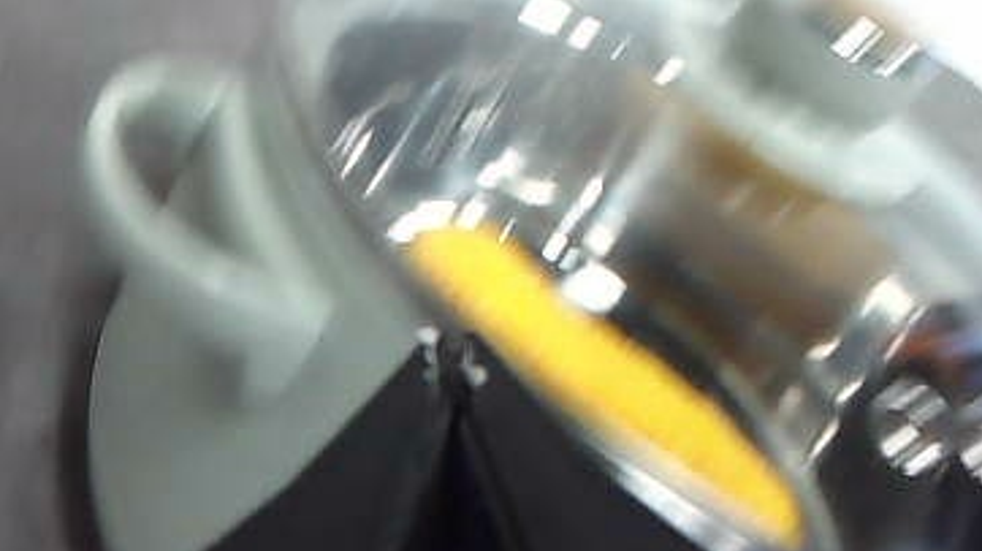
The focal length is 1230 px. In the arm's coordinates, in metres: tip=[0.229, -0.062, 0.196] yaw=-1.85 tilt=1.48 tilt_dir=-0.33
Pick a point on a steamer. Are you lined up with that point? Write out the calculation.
Steamer: at (202, 261)
Going straight down, the gripper lands: below the picture
Offset right in the picture ≈ -0.025 m
Offset up in the picture ≈ 0.082 m
Picture right, in the arm's axes = (cos(yaw), sin(yaw)) = (cos(-1.85), sin(-1.85)) = (-0.276, -0.961)
Picture up, in the arm's axes = (-sin(yaw), cos(yaw)) = (0.961, -0.276)
Move = offset right × picture right + offset up × picture up = -0.025 × (-0.276, -0.961) + 0.082 × (0.961, -0.276) = (0.086, 0.001) m
Target = tip + move = (0.229, -0.062) + (0.086, 0.001) = (0.315, -0.061) m
Length of the move = √(0.086² + 0.001²) = 0.086 m
Lined up (within 0.02 m)? 0.086 ≥ 0.02, so no
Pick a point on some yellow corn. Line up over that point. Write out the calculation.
Yellow corn: at (609, 384)
Going straight down, the gripper lands: below the picture
Offset right in the picture ≈ 0.084 m
Offset up in the picture ≈ 0.140 m
Picture right, in the arm's axes = (cos(yaw), sin(yaw)) = (cos(-1.85), sin(-1.85)) = (-0.276, -0.961)
Picture up, in the arm's axes = (-sin(yaw), cos(yaw)) = (0.961, -0.276)
Move = offset right × picture right + offset up × picture up = 0.084 × (-0.276, -0.961) + 0.140 × (0.961, -0.276) = (0.111, -0.119) m
Target = tip + move = (0.229, -0.062) + (0.111, -0.119) = (0.340, -0.181) m
Length of the move = √(0.111² + (-0.119)²) = 0.163 m
Lined up before moving (within 0.02 m)? 0.163 ≥ 0.02, so no
